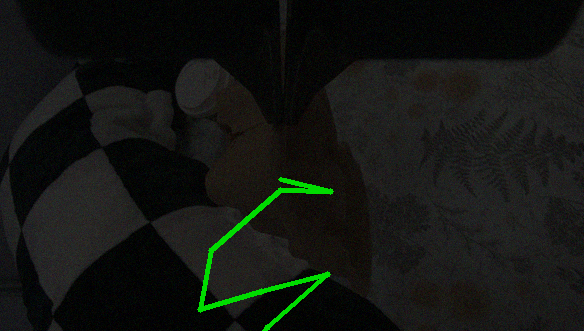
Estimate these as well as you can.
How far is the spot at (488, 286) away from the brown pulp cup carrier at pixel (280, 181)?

~34 centimetres.

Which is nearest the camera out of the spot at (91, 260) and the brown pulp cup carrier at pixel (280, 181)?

The brown pulp cup carrier at pixel (280, 181).

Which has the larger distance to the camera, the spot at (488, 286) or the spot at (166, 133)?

The spot at (166, 133).

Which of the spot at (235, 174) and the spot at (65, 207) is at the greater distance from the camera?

The spot at (65, 207).

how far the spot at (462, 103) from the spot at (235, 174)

~37 centimetres.

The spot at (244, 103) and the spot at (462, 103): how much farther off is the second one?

~28 centimetres.

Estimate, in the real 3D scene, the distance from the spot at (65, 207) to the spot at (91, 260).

~9 centimetres.

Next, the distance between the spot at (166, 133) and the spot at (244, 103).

~47 centimetres.

